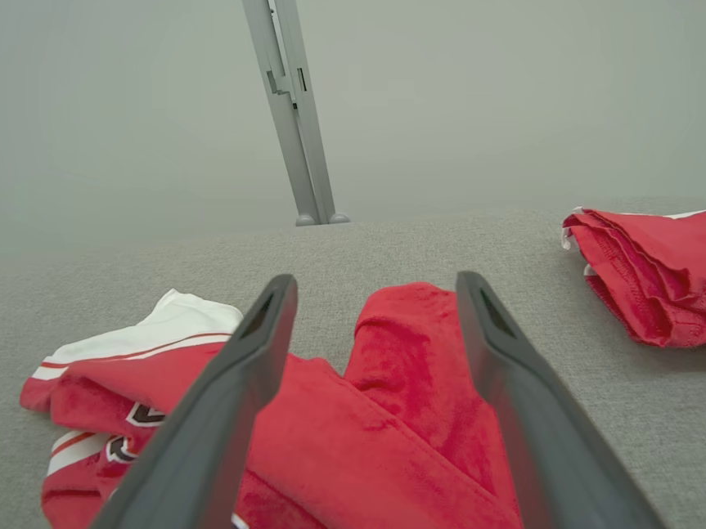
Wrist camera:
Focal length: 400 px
Question: Report the depth value at the point at (173,288). Reply in plain English.
Answer: 38.3 centimeters from the camera.

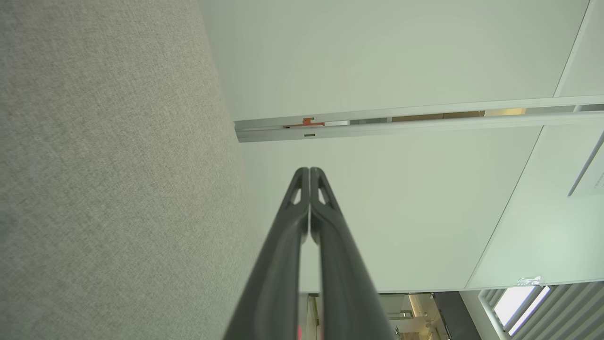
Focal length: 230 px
Question: Report the depth value at the point at (104,168). Reply in plain English.
Answer: 16.9 centimeters from the camera.

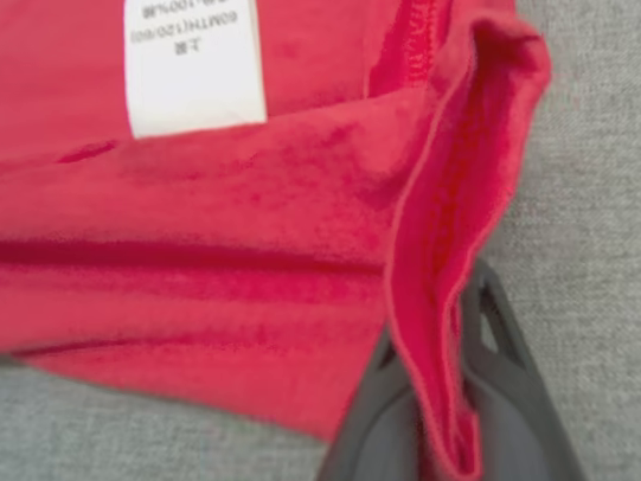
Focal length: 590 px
Question: Report the depth value at the point at (292,277). Reply in plain English.
Answer: 12.3 centimeters from the camera.

